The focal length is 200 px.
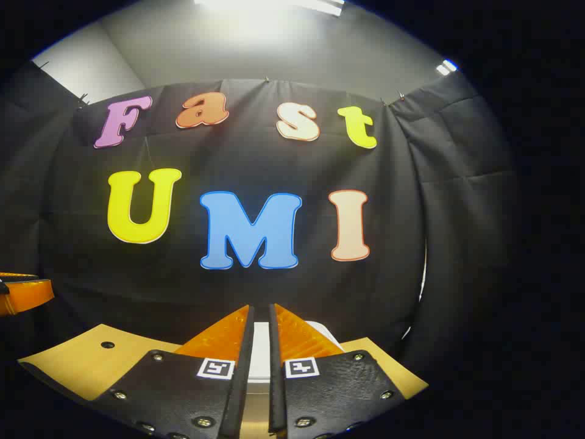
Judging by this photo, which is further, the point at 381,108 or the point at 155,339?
the point at 381,108

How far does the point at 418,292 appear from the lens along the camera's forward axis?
28.56 inches

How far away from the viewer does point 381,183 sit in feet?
2.60

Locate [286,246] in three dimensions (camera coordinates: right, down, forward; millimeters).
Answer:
(-18, 105, 657)

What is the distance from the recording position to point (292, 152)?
0.70 meters

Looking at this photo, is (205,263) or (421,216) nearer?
(205,263)

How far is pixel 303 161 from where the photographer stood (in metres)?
0.71

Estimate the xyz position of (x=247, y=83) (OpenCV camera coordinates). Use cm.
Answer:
(-17.8, -72.2, 67.9)

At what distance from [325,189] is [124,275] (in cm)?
85.5

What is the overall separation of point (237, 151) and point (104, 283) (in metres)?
0.80

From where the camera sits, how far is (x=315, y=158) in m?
0.72

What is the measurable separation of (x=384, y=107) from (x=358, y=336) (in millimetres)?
1393

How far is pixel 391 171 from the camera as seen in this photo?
0.82 metres

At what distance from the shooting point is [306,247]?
68.0 cm

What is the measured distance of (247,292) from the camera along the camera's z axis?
610 mm

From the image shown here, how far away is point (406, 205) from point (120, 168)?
1230 millimetres

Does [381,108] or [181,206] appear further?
[381,108]

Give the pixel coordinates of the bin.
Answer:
[261,356]
